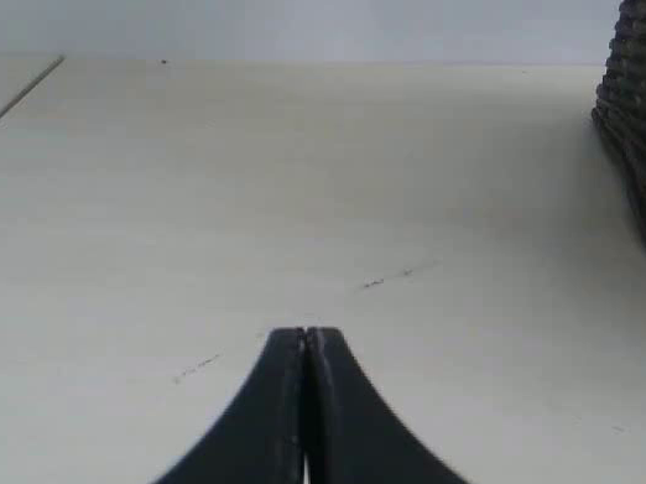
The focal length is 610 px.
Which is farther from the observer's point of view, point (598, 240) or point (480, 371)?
point (598, 240)

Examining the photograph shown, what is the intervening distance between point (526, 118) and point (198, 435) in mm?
400

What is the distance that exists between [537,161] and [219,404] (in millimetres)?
319

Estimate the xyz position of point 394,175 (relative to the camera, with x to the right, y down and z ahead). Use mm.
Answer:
(55, -52, 474)

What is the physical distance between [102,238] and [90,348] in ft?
0.33

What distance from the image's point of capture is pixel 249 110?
56.0 centimetres

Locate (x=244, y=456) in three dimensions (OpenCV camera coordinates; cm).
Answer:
(-0.9, 2.6, 7.5)

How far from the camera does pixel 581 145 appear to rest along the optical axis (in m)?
0.51

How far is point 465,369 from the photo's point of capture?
0.33 m

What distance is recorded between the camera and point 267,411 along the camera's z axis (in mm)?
86

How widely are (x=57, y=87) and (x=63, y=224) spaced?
0.794 feet

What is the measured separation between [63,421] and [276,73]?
0.42 m

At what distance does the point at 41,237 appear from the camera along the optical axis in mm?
416

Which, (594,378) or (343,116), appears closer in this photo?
(594,378)

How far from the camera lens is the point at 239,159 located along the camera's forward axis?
0.49 m

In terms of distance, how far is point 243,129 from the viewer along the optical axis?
0.53 meters

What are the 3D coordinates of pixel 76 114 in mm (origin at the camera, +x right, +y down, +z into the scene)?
(-229, -118, 556)

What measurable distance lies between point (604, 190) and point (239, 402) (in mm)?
433

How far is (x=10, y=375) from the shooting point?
0.33 meters

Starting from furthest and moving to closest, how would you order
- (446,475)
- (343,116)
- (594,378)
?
1. (343,116)
2. (594,378)
3. (446,475)

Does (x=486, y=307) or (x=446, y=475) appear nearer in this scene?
(x=446, y=475)

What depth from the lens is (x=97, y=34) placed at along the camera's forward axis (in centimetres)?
63.3

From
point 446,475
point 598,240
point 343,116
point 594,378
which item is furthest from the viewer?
point 343,116
